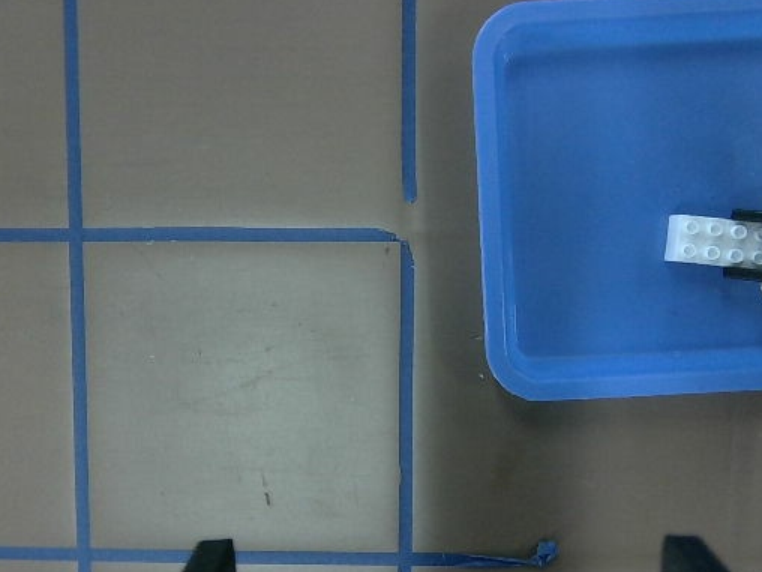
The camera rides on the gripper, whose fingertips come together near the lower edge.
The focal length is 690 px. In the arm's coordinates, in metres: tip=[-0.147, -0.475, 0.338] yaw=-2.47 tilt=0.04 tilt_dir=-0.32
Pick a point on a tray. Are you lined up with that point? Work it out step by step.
Tray: pixel (629, 111)
Spot straight below the gripper: (427, 341)
Error right in the picture ≈ 0.143 m
Error up in the picture ≈ 0.162 m
Picture right, in the arm's axes = (cos(yaw), sin(yaw)) = (cos(-2.47), sin(-2.47)) = (-0.783, -0.622)
Picture up, in the arm's axes = (-sin(yaw), cos(yaw)) = (0.622, -0.783)
Move = error right · picture right + error up · picture up = 0.143 · (-0.783, -0.622) + 0.162 · (0.622, -0.783) = (-0.011, -0.216) m
Goal = tip + move = (-0.147, -0.475) + (-0.011, -0.216) = (-0.158, -0.691) m
Length of the move = √((-0.011)² + (-0.216)²) = 0.216 m
Lined up (within 0.02 m)? 0.216 ≥ 0.02, so no
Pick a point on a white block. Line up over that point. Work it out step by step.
White block: pixel (702, 240)
Spot straight below the gripper: (427, 341)
Error right in the picture ≈ 0.189 m
Error up in the picture ≈ 0.071 m
Picture right, in the arm's axes = (cos(yaw), sin(yaw)) = (cos(-2.47), sin(-2.47)) = (-0.783, -0.622)
Picture up, in the arm's axes = (-sin(yaw), cos(yaw)) = (0.622, -0.783)
Move = error right · picture right + error up · picture up = 0.189 · (-0.783, -0.622) + 0.071 · (0.622, -0.783) = (-0.104, -0.173) m
Goal = tip + move = (-0.147, -0.475) + (-0.104, -0.173) = (-0.251, -0.648) m
Length of the move = √((-0.104)² + (-0.173)²) = 0.202 m
Already lined up (within 0.02 m)? 0.202 ≥ 0.02, so no
